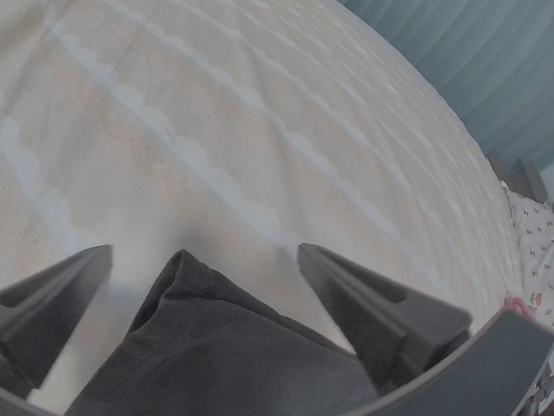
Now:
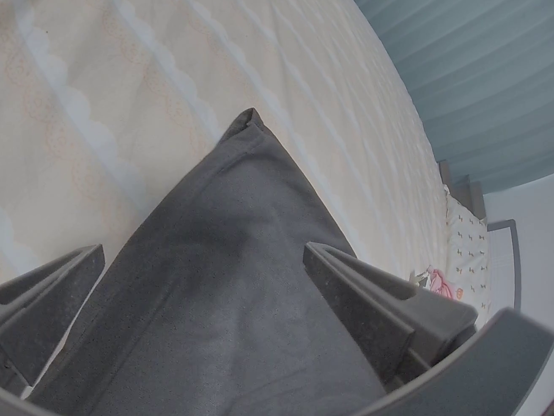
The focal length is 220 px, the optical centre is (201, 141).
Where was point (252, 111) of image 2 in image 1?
[219, 272]
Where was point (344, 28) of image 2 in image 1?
[353, 47]
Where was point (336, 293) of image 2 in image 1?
on the gripper
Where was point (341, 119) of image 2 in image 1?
[384, 187]
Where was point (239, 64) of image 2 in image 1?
[195, 176]
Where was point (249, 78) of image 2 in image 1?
[216, 196]
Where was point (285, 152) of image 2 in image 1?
[290, 324]
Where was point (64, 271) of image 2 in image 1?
on the gripper
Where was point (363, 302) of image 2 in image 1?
on the gripper
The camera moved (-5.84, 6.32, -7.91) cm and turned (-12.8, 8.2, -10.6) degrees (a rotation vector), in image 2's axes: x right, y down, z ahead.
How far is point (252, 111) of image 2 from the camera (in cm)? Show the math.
In image 1: (219, 272)
Lens distortion: too large to triangulate
Estimated depth ≈ 18.3 cm
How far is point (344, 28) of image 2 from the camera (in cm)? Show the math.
In image 1: (353, 47)
Lens distortion: too large to triangulate
Estimated depth ≈ 44.8 cm
